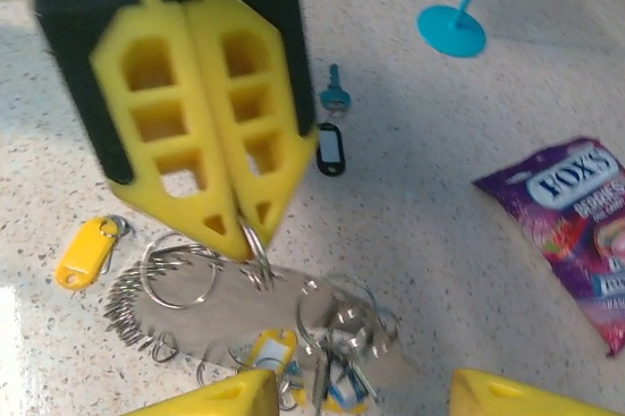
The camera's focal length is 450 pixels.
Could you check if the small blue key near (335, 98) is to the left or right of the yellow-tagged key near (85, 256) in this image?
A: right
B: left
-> A: right
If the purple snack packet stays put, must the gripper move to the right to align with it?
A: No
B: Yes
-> B: Yes
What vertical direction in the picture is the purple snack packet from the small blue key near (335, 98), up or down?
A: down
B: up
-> A: down
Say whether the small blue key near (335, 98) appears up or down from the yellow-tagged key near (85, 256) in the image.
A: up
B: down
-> A: up
